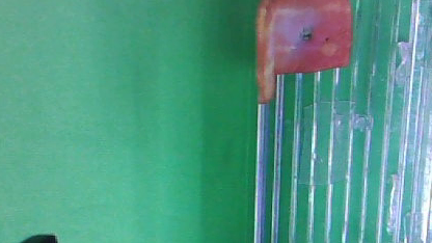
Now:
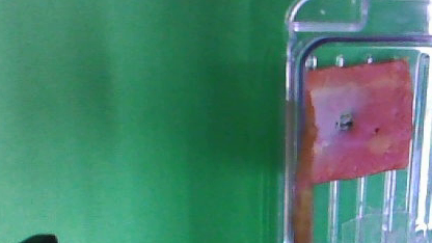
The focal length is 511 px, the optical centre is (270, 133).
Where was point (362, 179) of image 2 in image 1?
[318, 74]
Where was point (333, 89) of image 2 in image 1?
[298, 10]
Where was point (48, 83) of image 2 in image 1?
out of view
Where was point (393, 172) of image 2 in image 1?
[338, 71]
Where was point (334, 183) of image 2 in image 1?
[299, 77]
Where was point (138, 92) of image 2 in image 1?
[170, 6]
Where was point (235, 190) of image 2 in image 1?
[232, 78]
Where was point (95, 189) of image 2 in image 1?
[140, 71]
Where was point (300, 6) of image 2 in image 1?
out of view
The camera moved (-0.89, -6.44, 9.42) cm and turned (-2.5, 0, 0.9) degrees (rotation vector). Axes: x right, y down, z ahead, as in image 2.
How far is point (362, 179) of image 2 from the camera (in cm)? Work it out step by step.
Same point in image 1: (318, 74)
Lens distortion: small
With the camera's turn undone = (318, 74) rotated by (2.5, 0, -0.9) degrees = (317, 51)
Parallax in y = 51 - 179 = -128 px
Pixels from centre = 51 - 133 = -82 px
Depth = (focal length · move down - pixels from centre · move ahead) / parallax = (511 · (-6.44) - (-82) · 9.42) / (-128) = (-3290.84 - (-772.44)) / (-128) = -2518.4 / (-128) = 19.7 cm
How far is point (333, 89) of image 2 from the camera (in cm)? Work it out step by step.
Same point in image 1: (298, 10)
Lens distortion: small
With the camera's turn undone = (298, 10) rotated by (2.5, 0, -0.9) degrees = (296, -14)
Parallax in y = -14 - 89 = -103 px
Pixels from centre = -14 - 133 = -147 px
Depth = (focal length · move down - pixels from centre · move ahead) / parallax = (511 · (-6.44) - (-147) · 9.42) / (-103) = (-3290.84 - (-1384.74)) / (-103) = -1906.1 / (-103) = 18.5 cm
